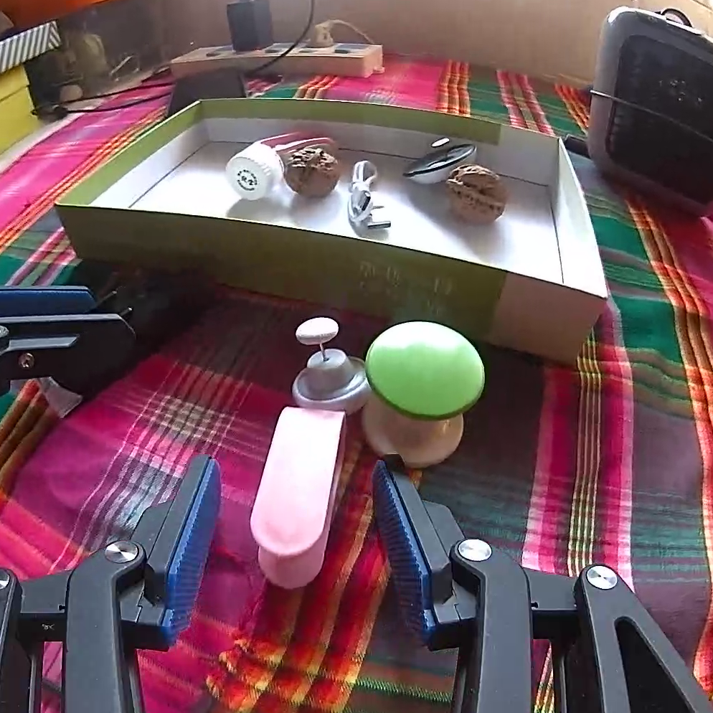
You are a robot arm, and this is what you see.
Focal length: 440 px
Q1. width of the pink clip at (293, 507)? Report lengths in mm.
A1. 18

Q2. what depth is the pink clip at (293, 507) at
Report lengths in mm.
A2. 99

